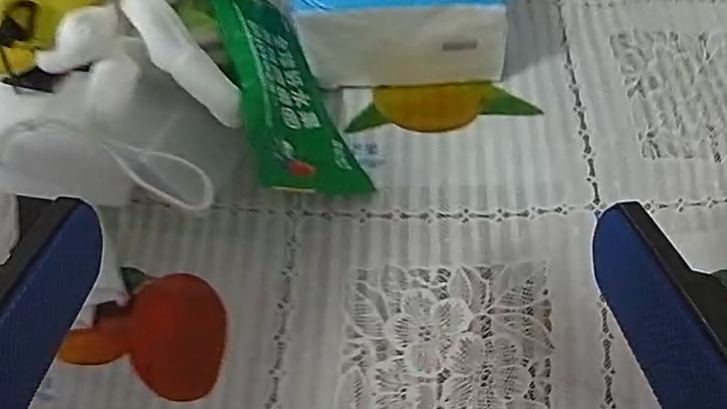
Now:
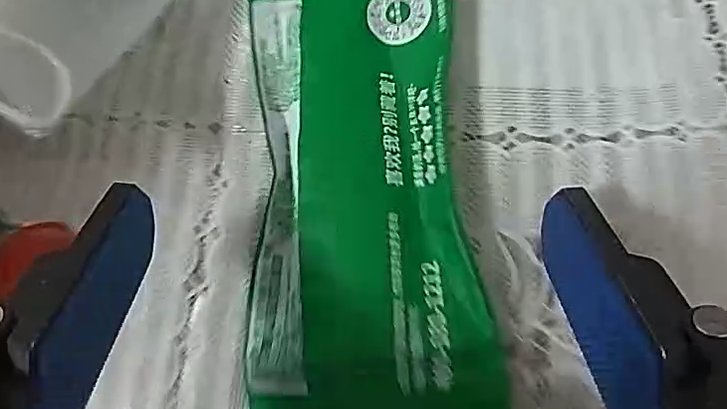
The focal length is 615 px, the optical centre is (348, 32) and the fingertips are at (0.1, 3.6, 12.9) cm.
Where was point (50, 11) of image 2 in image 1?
[189, 144]
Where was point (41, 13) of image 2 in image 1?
[184, 145]
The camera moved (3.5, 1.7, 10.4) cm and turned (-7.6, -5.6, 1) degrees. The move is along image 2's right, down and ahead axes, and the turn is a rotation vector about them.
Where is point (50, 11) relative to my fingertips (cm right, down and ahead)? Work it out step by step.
Same point in image 1: (189, 144)
Lens distortion: too large to triangulate
Depth by eye ≈ 14.0 cm
Right of the camera ≈ -7.4 cm
Down from the camera ≈ -0.5 cm
Offset = (right, down, depth) - fingertips = (-7.4, -0.5, 14.0) - (0.1, 3.6, 12.9) = (-7.5, -4.1, 1.1) cm
Would closing now pinch that exact spot? no
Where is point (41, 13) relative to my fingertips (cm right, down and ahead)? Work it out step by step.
Same point in image 1: (184, 145)
Lens distortion: too large to triangulate
Depth by eye ≈ 13.6 cm
Right of the camera ≈ -7.5 cm
Down from the camera ≈ -0.5 cm
Offset = (right, down, depth) - fingertips = (-7.5, -0.5, 13.6) - (0.1, 3.6, 12.9) = (-7.6, -4.1, 0.7) cm
Would closing now pinch that exact spot? no
